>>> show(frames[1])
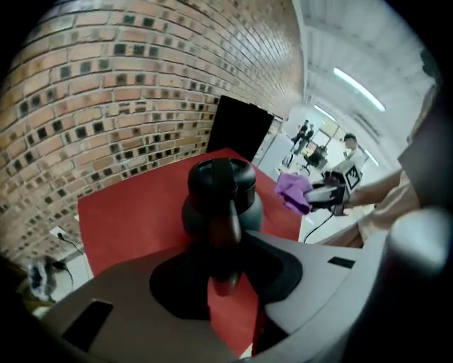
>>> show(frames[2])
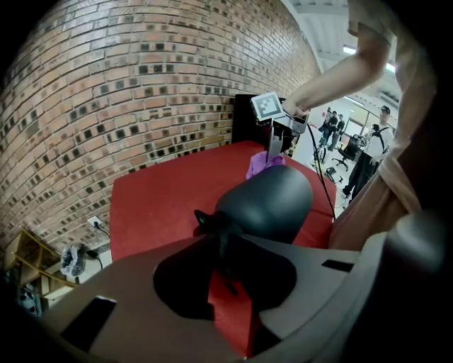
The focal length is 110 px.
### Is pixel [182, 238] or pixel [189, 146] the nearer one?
pixel [182, 238]

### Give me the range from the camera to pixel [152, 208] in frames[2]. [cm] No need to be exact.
25 cm

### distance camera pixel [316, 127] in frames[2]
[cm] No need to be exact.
113 cm

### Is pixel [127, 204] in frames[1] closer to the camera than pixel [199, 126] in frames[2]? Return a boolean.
true

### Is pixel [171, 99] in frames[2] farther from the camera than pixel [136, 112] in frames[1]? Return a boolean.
true

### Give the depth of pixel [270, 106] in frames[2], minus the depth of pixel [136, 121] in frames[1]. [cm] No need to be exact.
-17 cm

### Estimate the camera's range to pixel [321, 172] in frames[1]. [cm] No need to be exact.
354 cm

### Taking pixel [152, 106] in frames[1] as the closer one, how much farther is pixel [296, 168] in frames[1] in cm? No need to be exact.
302 cm

